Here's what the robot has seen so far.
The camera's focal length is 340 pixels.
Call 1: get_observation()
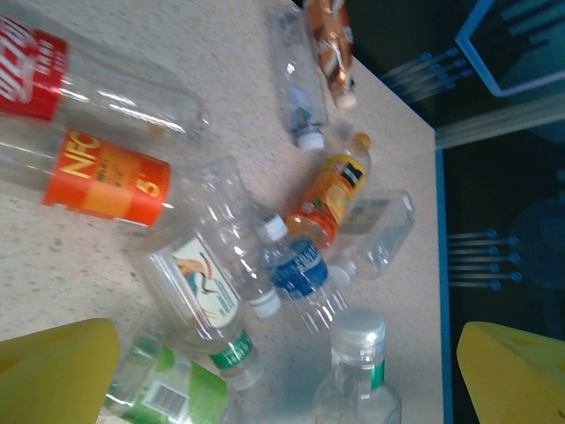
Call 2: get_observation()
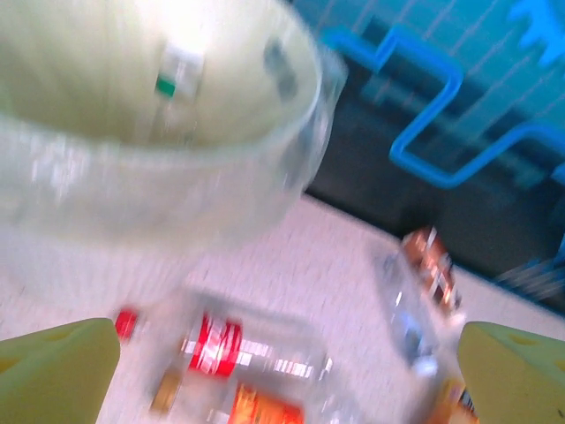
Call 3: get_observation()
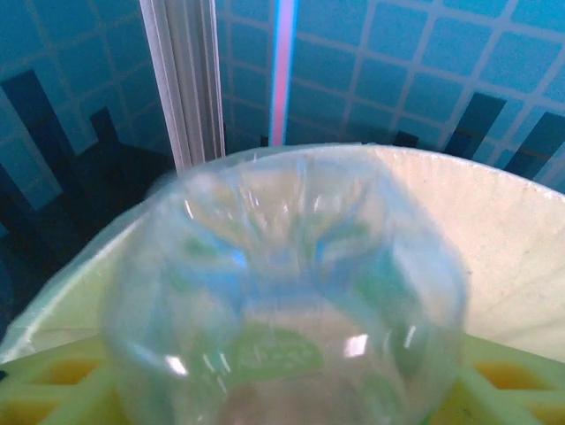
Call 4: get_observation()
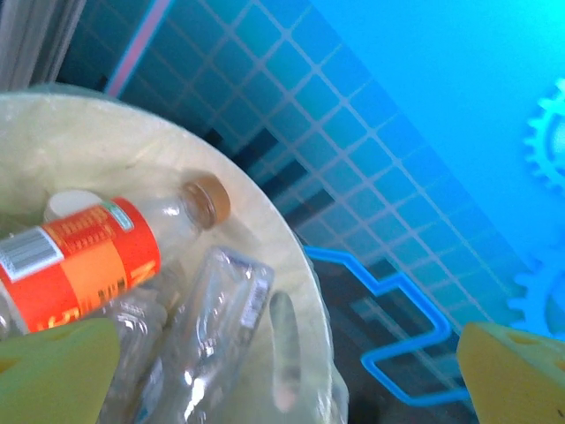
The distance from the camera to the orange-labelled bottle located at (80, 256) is 18.4 centimetres.
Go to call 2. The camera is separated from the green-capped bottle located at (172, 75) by 34.6 centimetres.
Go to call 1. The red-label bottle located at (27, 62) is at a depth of 21.2 centimetres.
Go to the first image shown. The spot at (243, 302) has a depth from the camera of 37.7 centimetres.
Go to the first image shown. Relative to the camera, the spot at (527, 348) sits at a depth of 7.3 centimetres.
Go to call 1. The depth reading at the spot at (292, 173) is 45.8 centimetres.
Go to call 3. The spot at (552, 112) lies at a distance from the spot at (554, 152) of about 3.0 centimetres.
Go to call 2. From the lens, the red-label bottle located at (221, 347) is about 35.1 centimetres away.
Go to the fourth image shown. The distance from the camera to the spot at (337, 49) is 28.4 centimetres.
